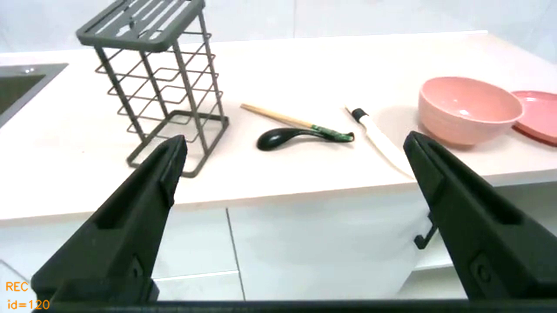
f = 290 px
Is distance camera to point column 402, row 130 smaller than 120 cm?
Yes.
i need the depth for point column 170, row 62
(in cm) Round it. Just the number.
73
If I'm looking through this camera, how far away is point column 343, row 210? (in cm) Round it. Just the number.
45
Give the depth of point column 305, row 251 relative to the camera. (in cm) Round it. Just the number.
52
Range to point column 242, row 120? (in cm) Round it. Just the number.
53
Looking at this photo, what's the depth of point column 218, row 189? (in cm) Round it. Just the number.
40
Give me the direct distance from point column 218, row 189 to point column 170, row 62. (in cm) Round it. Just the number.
48
